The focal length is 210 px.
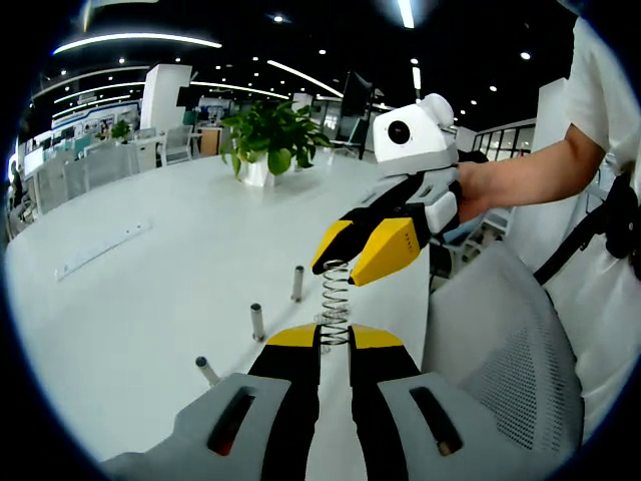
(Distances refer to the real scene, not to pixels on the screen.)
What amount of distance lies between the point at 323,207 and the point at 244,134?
1.125ft

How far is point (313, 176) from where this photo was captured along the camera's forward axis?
0.919m

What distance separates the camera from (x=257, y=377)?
61mm

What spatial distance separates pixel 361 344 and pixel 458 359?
0.221 m

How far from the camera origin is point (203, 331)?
0.683ft

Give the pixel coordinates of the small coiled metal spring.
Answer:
(336, 295)

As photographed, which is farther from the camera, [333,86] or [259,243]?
[333,86]

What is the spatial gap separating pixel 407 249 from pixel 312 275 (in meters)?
0.240

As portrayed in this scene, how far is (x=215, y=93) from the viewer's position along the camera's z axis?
457.9cm

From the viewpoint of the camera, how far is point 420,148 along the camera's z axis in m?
0.163

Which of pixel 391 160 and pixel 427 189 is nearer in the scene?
pixel 427 189

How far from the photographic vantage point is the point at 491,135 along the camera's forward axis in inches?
153.81

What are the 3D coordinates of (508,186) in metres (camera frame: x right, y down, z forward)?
(0.202, -0.055, 0.172)

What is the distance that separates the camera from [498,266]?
23.3 cm

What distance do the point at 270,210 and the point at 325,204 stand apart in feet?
0.582

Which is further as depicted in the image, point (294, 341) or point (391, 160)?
point (391, 160)

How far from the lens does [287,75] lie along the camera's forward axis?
4728mm

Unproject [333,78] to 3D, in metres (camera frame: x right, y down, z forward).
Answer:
(0.098, -4.288, 4.658)
